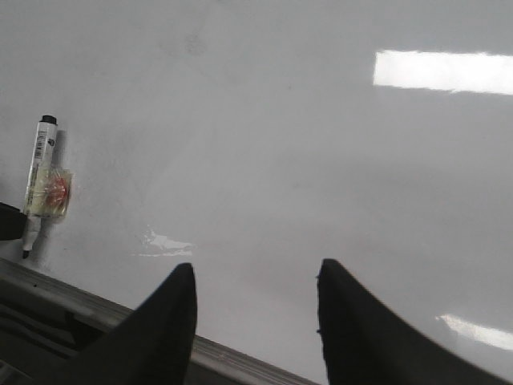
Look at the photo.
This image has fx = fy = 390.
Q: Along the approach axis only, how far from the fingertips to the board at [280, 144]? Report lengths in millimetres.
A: 199
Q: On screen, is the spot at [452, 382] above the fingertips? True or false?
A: False.
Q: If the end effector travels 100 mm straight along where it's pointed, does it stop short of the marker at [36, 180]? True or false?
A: True.
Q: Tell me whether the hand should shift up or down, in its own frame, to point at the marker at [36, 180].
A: down
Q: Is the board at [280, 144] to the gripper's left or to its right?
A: right
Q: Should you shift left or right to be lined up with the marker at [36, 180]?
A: left
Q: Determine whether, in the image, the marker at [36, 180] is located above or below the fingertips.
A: Above.
